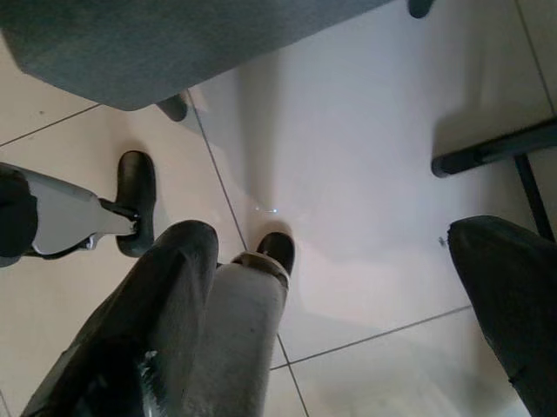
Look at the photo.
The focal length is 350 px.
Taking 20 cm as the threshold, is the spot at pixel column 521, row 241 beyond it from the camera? no
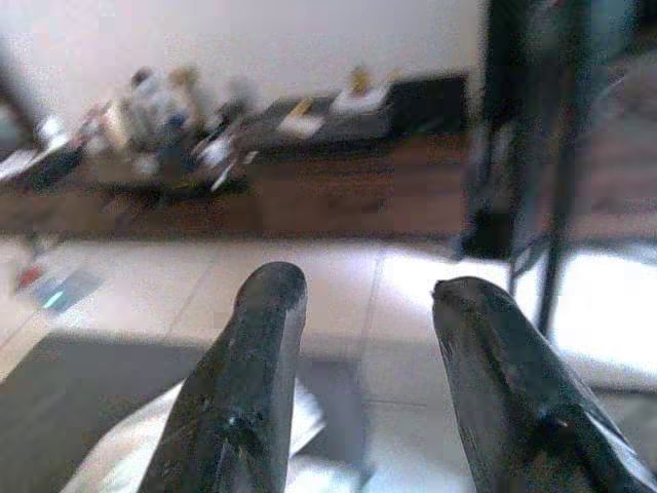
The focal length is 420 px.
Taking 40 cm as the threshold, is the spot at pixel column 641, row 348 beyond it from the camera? yes
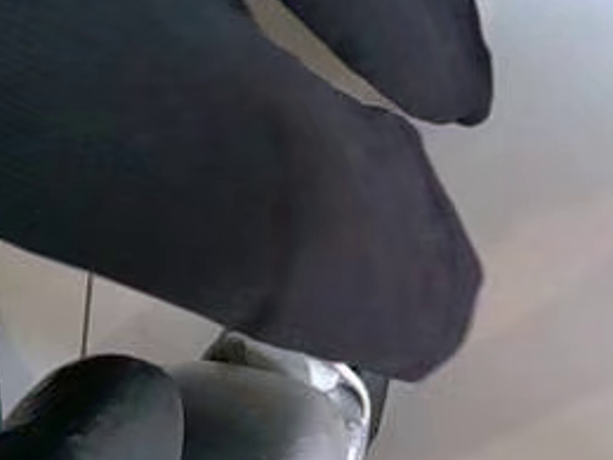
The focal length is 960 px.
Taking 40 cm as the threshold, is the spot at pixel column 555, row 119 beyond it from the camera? yes
